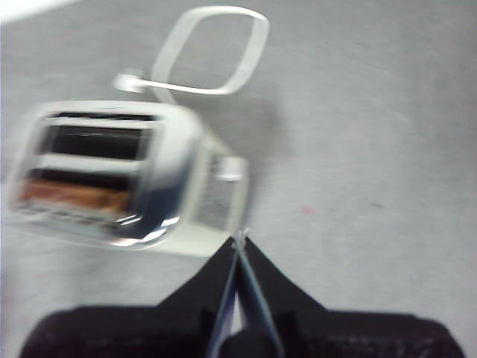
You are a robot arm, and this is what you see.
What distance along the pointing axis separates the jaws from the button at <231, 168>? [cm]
around 22.8 cm
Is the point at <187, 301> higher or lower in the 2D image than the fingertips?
lower
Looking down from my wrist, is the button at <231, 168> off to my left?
yep
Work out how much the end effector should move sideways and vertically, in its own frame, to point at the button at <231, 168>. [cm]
left 1.3 cm, down 4.9 cm
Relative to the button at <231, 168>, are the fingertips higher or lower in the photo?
lower
